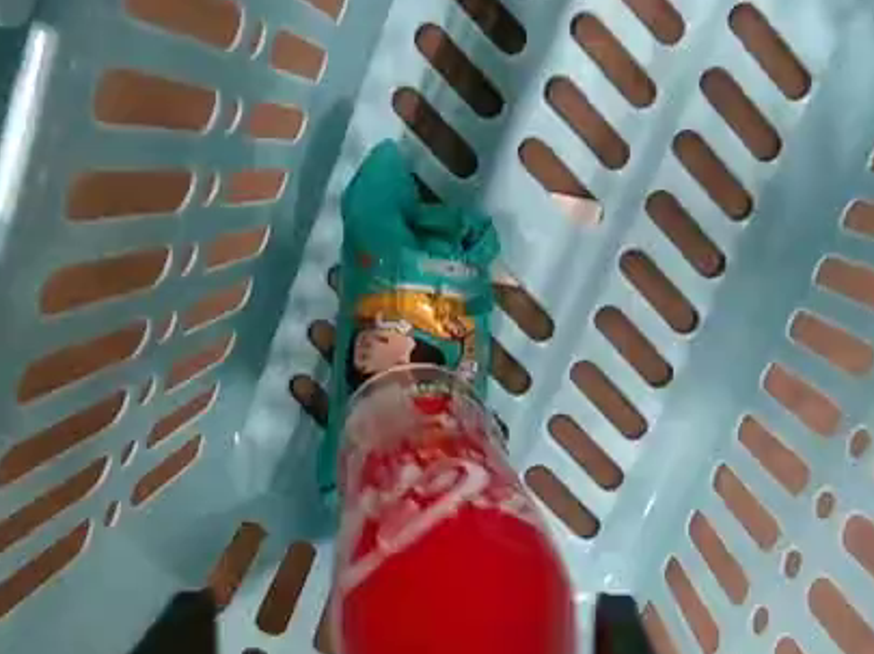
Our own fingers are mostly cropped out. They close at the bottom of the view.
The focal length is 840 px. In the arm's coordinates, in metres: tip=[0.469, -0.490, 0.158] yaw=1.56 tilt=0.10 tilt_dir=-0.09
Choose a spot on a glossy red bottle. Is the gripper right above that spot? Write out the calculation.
Glossy red bottle: pixel (449, 648)
Spot straight below the gripper: (408, 628)
Gap right in the image ≈ 0.008 m
Gap up in the image ≈ 0.012 m (measured parallel to the ground, though from here the point appears below the landing spot)
Image right, in the arm's axes = (cos(yaw), sin(yaw)) = (cos(1.56), sin(1.56)) = (0.011, 1.000)
Image up, in the arm's axes = (-sin(yaw), cos(yaw)) = (-1.000, 0.011)
Move = gap right × image right + gap up × image up = 0.008 × (0.011, 1.000) + 0.012 × (-1.000, 0.011) = (-0.012, 0.008) m
Goal = tip + move = (0.469, -0.490) + (-0.012, 0.008) = (0.457, -0.482) m
Distance to move = √((-0.012)² + 0.008²) = 0.014 m
Lined up (within 0.02 m)? 0.014 < 0.02, so yes
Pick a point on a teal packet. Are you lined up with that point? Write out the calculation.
Teal packet: pixel (408, 262)
Spot straight below the gripper: (408, 628)
Gap right in the image ≈ -0.007 m
Gap up in the image ≈ 0.056 m
Image right, in the arm's axes = (cos(yaw), sin(yaw)) = (cos(1.56), sin(1.56)) = (0.011, 1.000)
Image up, in the arm's axes = (-sin(yaw), cos(yaw)) = (-1.000, 0.011)
Move = gap right × image right + gap up × image up = -0.007 × (0.011, 1.000) + 0.056 × (-1.000, 0.011) = (-0.056, -0.006) m
Goal = tip + move = (0.469, -0.490) + (-0.056, -0.006) = (0.413, -0.496) m
Distance to move = √((-0.056)² + (-0.006)²) = 0.056 m
Lined up (within 0.02 m)? 0.056 ≥ 0.02, so no
